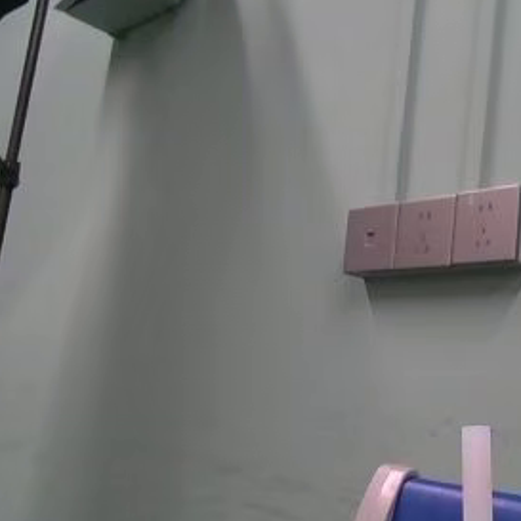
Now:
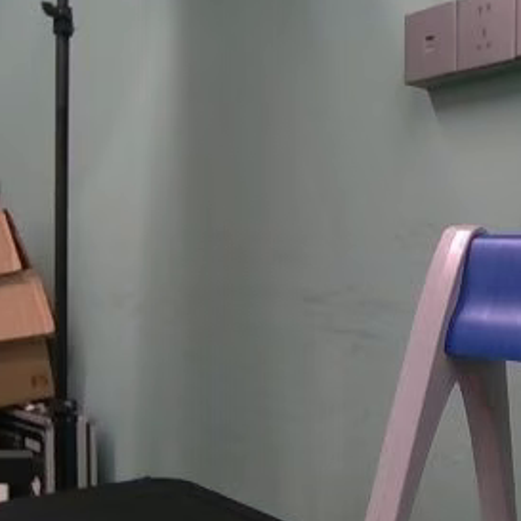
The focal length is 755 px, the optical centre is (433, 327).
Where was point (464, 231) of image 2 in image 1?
[397, 472]
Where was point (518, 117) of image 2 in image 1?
[449, 318]
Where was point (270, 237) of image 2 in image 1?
[190, 401]
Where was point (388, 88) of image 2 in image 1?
[326, 276]
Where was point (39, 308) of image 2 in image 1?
out of view
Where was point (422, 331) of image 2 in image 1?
out of view
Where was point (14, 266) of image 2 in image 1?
out of view
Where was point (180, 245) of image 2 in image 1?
[93, 396]
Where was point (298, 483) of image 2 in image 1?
out of view
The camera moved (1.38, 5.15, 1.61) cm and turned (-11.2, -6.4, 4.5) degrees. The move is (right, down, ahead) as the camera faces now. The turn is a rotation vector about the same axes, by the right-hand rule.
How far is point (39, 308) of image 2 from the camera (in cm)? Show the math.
Match in image 1: out of view, so can't triangulate
Depth ≈ 173.4 cm
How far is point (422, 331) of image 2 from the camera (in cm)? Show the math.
Match in image 1: out of view, so can't triangulate
Depth ≈ 40.9 cm
